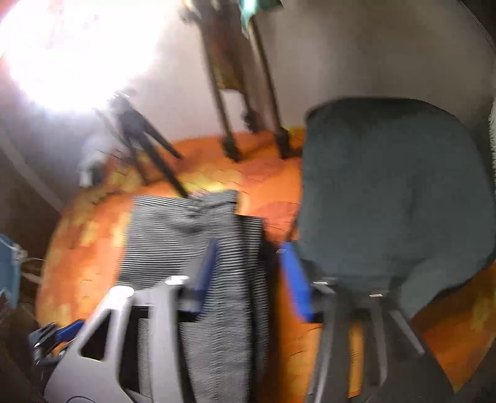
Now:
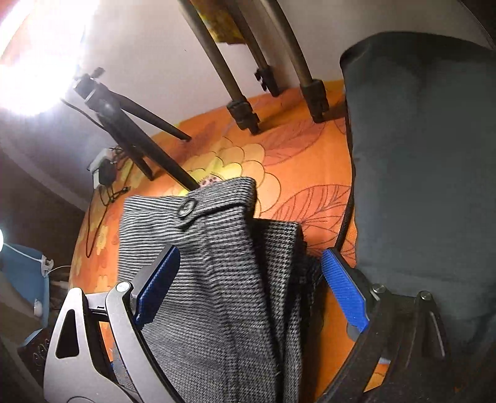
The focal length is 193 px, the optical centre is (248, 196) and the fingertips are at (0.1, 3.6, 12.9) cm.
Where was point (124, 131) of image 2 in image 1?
[141, 144]
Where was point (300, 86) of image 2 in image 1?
[273, 131]
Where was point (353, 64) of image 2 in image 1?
[314, 121]
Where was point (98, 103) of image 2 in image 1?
[127, 118]
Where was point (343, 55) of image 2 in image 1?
[310, 114]
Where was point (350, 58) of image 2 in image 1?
[313, 116]
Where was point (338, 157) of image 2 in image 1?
[292, 184]
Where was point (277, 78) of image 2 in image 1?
[257, 121]
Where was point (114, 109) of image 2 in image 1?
[137, 126]
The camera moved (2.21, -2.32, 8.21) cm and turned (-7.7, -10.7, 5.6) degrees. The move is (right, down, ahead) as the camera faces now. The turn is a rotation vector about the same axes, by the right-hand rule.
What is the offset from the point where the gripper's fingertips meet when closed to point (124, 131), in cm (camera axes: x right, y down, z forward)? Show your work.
In image 1: (141, 144)
Lens distortion: too large to triangulate
Depth by eye: about 17.7 cm
Right of the camera: about -14.1 cm
Down from the camera: about -7.4 cm
From the fingertips = (right, down, depth) - fingertips = (-14.1, -7.4, 17.7) - (0.1, 3.6, 12.9) = (-14.2, -11.0, 4.8) cm
Is that point where the fingertips would close? no
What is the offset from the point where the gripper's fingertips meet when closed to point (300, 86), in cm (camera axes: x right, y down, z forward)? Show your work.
In image 1: (273, 131)
Lens distortion: too large to triangulate
Depth by eye: about 16.9 cm
Right of the camera: about 5.4 cm
Down from the camera: about -11.3 cm
From the fingertips = (right, down, depth) - fingertips = (5.4, -11.3, 16.9) - (0.1, 3.6, 12.9) = (5.3, -14.9, 4.0) cm
Is that point where the fingertips would close? no
